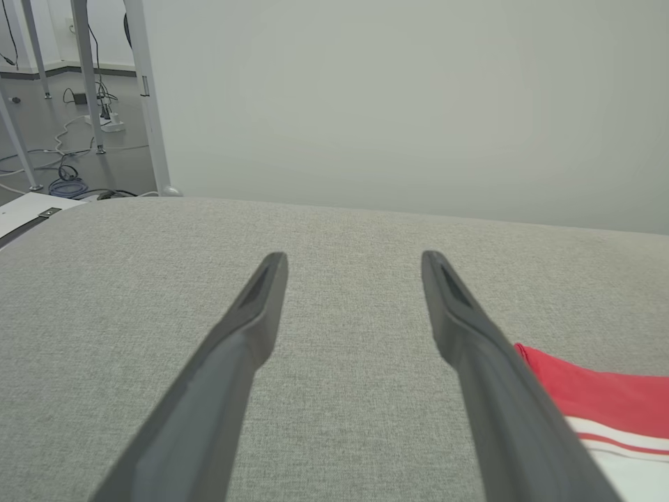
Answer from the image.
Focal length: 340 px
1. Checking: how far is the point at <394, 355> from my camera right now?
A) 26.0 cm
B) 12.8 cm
A
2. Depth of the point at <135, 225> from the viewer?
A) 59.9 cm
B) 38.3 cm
B
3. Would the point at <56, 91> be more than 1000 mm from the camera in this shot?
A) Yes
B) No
A
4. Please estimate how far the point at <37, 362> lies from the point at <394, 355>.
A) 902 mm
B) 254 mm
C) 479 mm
B
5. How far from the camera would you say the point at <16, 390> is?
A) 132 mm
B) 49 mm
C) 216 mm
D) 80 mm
C
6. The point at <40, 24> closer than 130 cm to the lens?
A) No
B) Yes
A
